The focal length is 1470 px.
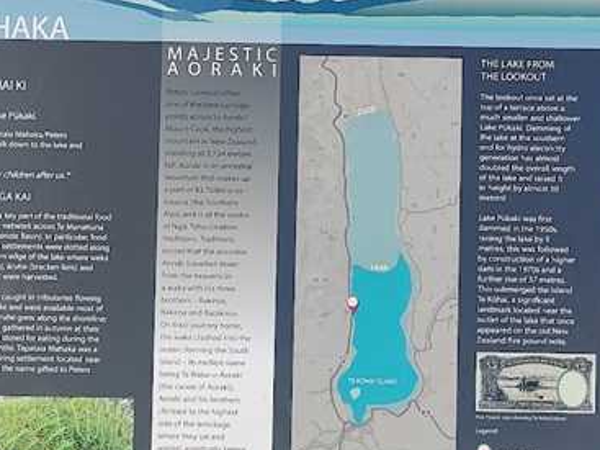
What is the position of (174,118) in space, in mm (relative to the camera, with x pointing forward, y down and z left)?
(2102, -151, 177)

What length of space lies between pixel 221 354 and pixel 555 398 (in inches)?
18.4

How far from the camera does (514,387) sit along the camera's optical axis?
6.67ft

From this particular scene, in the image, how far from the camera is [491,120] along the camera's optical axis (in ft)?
6.74

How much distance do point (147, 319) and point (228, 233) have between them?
0.54 feet

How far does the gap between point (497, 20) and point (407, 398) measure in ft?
1.79

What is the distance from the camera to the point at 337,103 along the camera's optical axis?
2082 mm

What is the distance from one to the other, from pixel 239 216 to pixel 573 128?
48cm

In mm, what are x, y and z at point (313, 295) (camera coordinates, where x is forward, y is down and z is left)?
(2072, 98, -19)

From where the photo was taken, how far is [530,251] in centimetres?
204

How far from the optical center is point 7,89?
2127 millimetres

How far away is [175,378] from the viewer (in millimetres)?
2079

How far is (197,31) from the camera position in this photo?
6.90 feet

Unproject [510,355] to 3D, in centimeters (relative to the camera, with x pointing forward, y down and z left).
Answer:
(203, 18, -29)

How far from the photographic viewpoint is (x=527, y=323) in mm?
2031

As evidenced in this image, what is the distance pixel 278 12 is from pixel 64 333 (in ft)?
1.78

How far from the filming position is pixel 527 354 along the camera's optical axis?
203cm

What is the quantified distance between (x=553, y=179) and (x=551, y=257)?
11 cm
